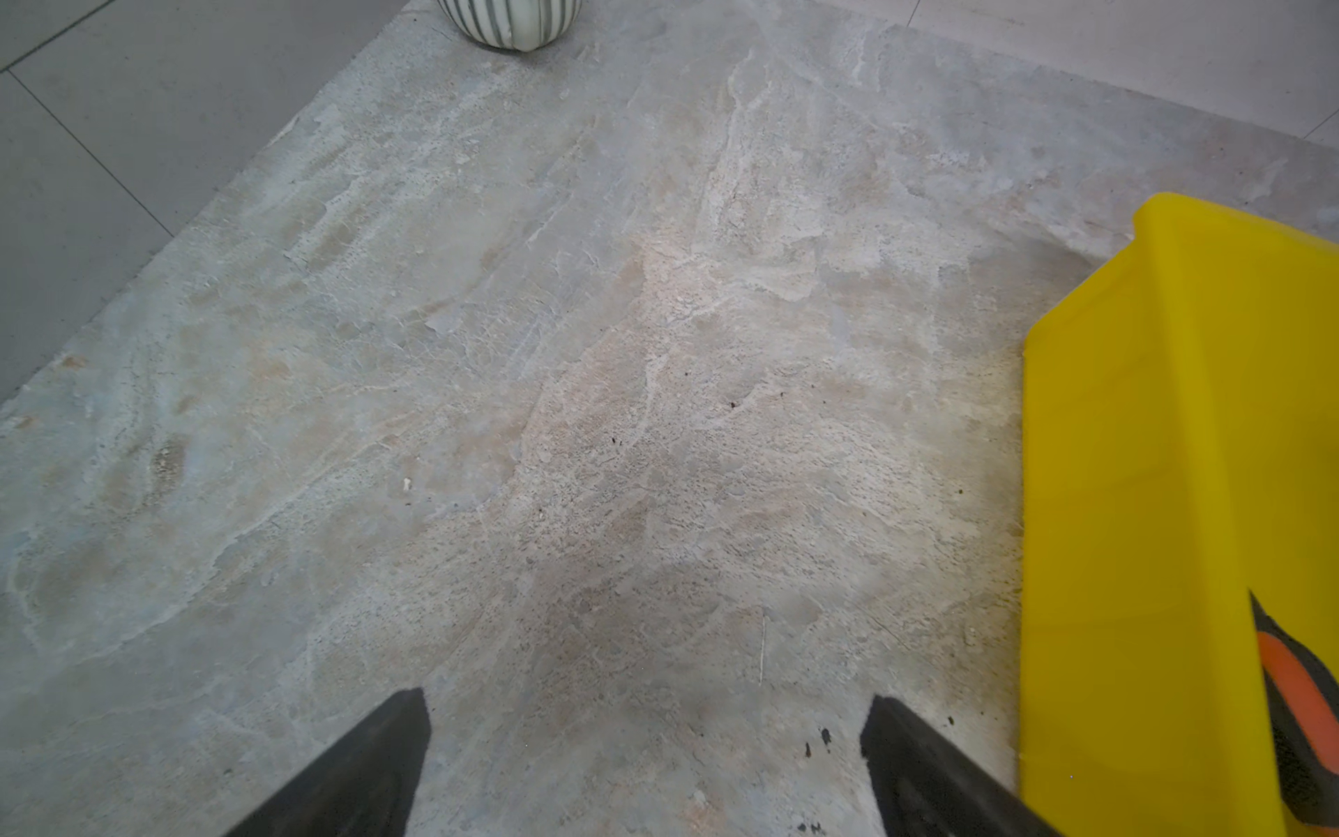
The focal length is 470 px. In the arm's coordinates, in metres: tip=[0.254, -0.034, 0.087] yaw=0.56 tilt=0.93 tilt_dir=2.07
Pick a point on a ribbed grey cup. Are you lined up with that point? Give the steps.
Ribbed grey cup: at (513, 33)
Going straight down, the gripper lands at: (631, 693)
Gap right in the image ≈ -0.079 m
Gap up in the image ≈ 0.327 m
Image right, in the arm's axes = (cos(yaw), sin(yaw)) = (cos(0.56), sin(0.56)) = (0.847, 0.531)
Image up, in the arm's axes = (-sin(yaw), cos(yaw)) = (-0.531, 0.847)
Move = gap right · image right + gap up · image up = -0.079 · (0.847, 0.531) + 0.327 · (-0.531, 0.847) = (-0.241, 0.235) m
Goal = tip + move = (0.254, -0.034) + (-0.241, 0.235) = (0.013, 0.201) m
Length of the move = √((-0.241)² + 0.235²) = 0.337 m
Lined up (within 0.02 m)? 0.337 ≥ 0.02, so no
